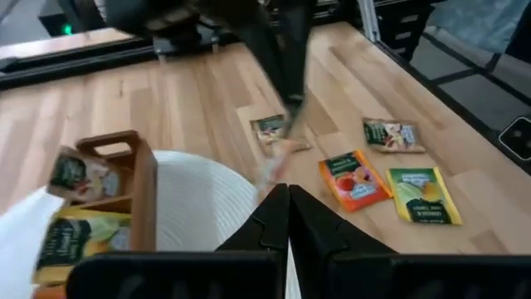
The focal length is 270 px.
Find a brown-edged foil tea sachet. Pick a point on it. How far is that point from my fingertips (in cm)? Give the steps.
Where the fingertips would meet: at (292, 198), depth ≈ 11.0 cm
Brown-edged foil tea sachet: at (392, 135), depth ≈ 37.9 cm
Ahead = object depth − fingertip depth = 37.9 − 11.0 = 26.9 cm
Right of the fingertips ≈ 16.6 cm
Down from the fingertips ≈ -4.2 cm
Total distance = √(ahead² + right² + down²) = √(26.9² + 16.6² + (-4.2)²) = 31.9 cm
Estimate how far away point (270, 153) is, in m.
0.367
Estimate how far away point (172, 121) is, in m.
0.420
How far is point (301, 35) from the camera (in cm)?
14.6
